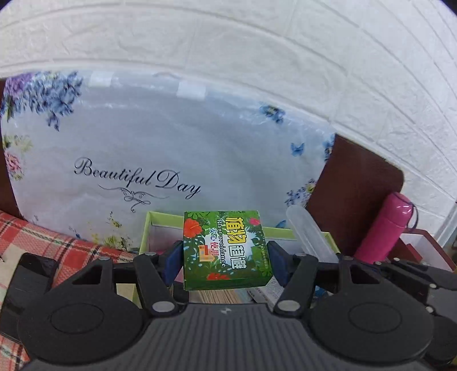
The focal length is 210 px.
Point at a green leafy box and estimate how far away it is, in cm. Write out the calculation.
Location: (226, 252)
Endpoints: (184, 250), (267, 249)
Apparent span = sqrt((267 - 184)**2 + (250 - 249)**2) = 83 px
Physical span ~ 5.5 cm
Distance from the camera = focal length * physical span / apparent span = 210 * 5.5 / 83 = 13.9 cm
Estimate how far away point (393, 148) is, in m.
0.287
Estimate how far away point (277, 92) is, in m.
0.234
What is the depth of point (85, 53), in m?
0.177
